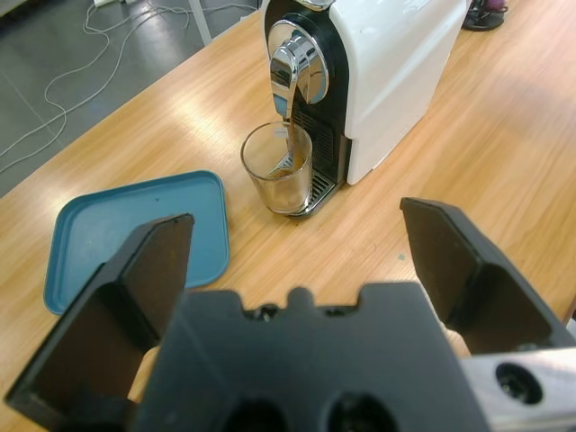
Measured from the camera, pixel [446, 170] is 36 cm away.
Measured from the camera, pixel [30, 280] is 35 cm away.
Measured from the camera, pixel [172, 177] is 39 cm away.
